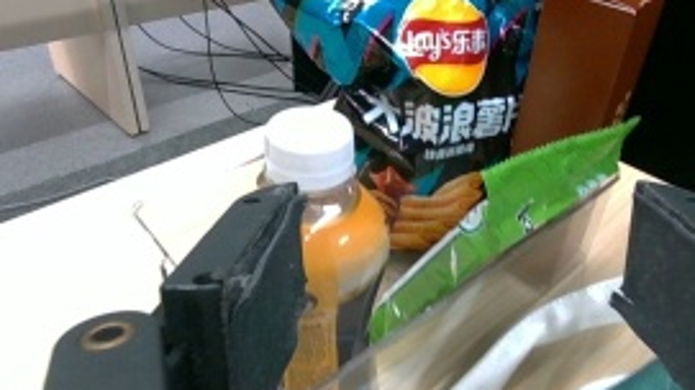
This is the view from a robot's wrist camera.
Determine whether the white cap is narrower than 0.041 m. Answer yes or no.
yes

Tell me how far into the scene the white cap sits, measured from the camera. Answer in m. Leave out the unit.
0.186

